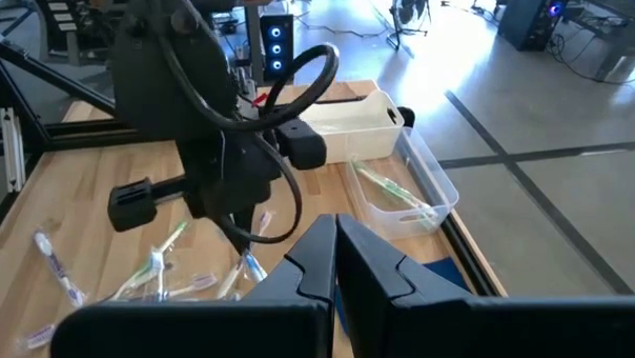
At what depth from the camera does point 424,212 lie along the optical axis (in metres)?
0.522

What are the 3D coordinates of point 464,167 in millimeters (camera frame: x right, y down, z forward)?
(823, -63, 1942)

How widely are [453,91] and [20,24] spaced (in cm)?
386.6

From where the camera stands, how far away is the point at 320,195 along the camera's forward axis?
621mm

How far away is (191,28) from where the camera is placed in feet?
0.565

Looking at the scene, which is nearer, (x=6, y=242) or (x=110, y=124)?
(x=6, y=242)

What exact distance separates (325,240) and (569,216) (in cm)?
204.8

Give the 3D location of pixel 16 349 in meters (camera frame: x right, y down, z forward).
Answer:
(-0.372, 0.210, 0.413)

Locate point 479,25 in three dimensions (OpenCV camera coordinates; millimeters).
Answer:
(1679, -1583, 3532)

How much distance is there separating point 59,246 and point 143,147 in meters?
0.250

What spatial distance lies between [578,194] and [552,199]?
0.559 ft

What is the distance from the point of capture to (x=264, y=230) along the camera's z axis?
0.562 meters

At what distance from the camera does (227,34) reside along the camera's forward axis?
2.500 m

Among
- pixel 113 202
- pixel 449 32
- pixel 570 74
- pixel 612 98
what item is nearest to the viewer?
pixel 113 202

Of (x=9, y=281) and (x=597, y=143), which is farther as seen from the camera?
(x=597, y=143)

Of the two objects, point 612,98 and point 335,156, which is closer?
point 335,156

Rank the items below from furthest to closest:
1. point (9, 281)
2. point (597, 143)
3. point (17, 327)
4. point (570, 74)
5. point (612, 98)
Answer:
point (570, 74), point (612, 98), point (597, 143), point (9, 281), point (17, 327)

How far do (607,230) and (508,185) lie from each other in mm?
458

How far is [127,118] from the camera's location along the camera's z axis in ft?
0.584

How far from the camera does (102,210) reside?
0.576 m

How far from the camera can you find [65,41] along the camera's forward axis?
1.615m

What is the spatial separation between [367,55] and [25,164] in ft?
9.019

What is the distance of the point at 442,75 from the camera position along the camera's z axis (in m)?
2.740
